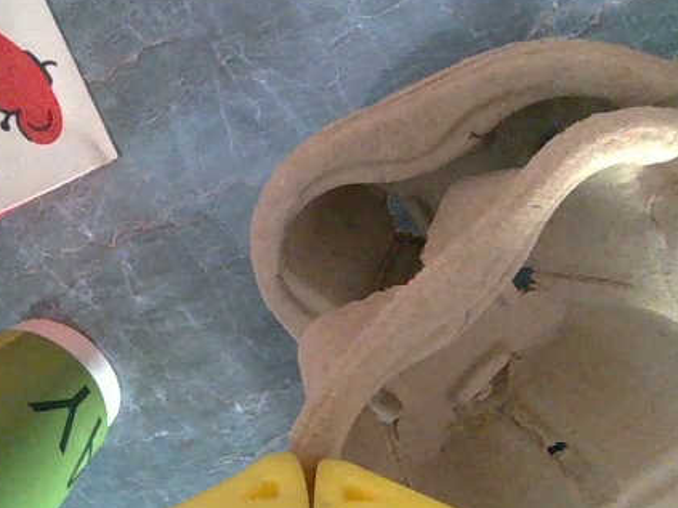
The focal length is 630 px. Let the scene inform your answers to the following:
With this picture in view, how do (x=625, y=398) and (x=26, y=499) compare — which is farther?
(x=26, y=499)

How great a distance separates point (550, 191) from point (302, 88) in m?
0.117

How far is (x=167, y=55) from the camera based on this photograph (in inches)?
7.91

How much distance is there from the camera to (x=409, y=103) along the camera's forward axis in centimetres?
12.3

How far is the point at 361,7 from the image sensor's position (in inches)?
7.12

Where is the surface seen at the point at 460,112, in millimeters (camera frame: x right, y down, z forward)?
(23, -27, 120)

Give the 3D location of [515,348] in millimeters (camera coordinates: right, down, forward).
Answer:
(41, 22, 149)

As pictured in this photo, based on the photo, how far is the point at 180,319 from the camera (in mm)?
244

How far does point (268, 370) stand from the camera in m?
0.244

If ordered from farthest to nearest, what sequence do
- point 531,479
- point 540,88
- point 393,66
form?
point 393,66 → point 531,479 → point 540,88

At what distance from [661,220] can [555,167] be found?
42mm

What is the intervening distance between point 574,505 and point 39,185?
202mm

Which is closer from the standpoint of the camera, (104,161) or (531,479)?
(531,479)

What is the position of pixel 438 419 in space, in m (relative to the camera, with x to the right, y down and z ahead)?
(0.022, 0.037, 0.140)

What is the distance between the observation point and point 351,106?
193 mm

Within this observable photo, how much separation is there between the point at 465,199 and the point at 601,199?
0.030m

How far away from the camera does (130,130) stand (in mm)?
215

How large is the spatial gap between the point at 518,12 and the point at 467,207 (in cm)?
8.5

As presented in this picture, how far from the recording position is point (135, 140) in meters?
0.216

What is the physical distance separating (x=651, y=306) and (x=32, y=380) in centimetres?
20.2

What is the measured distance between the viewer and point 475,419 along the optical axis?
145 mm

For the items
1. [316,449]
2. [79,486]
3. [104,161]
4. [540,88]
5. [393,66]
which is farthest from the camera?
[79,486]

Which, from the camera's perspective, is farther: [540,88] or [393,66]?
[393,66]
